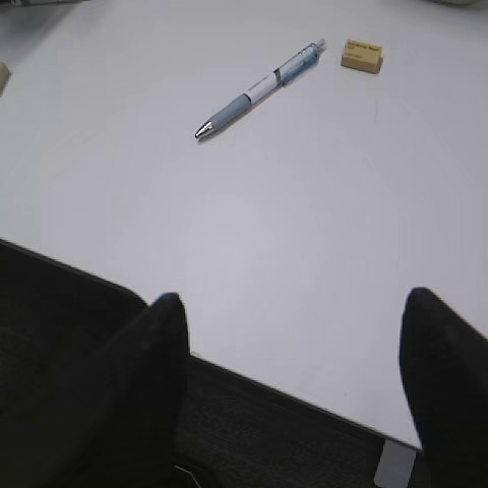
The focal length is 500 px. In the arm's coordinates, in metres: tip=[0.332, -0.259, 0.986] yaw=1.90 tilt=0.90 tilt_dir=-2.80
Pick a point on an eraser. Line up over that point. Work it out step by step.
Eraser: at (363, 56)
Where the gripper would land: (297, 464)
Gap right in the picture ≈ 0.059 m
Gap up in the picture ≈ 0.288 m
Picture right, in the arm's axes = (cos(yaw), sin(yaw)) = (cos(1.90), sin(1.90)) = (-0.323, 0.946)
Picture up, in the arm's axes = (-sin(yaw), cos(yaw)) = (-0.946, -0.323)
Move = gap right × picture right + gap up × picture up = 0.059 × (-0.323, 0.946) + 0.288 × (-0.946, -0.323) = (-0.292, -0.037) m
Goal = tip + move = (0.332, -0.259) + (-0.292, -0.037) = (0.040, -0.296) m
Length of the move = √((-0.292)² + (-0.037)²) = 0.294 m
Lined up to begin with (within 0.02 m)? 0.294 ≥ 0.02, so no
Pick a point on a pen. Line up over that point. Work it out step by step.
Pen: at (306, 58)
Where the gripper would land: (297, 464)
Gap right in the picture ≈ 0.011 m
Gap up in the picture ≈ 0.289 m
Picture right, in the arm's axes = (cos(yaw), sin(yaw)) = (cos(1.90), sin(1.90)) = (-0.323, 0.946)
Picture up, in the arm's axes = (-sin(yaw), cos(yaw)) = (-0.946, -0.323)
Move = gap right × picture right + gap up × picture up = 0.011 × (-0.323, 0.946) + 0.289 × (-0.946, -0.323) = (-0.277, -0.083) m
Goal = tip + move = (0.332, -0.259) + (-0.277, -0.083) = (0.055, -0.342) m
Length of the move = √((-0.277)² + (-0.083)²) = 0.289 m
Lined up to begin with (within 0.02 m)? 0.289 ≥ 0.02, so no
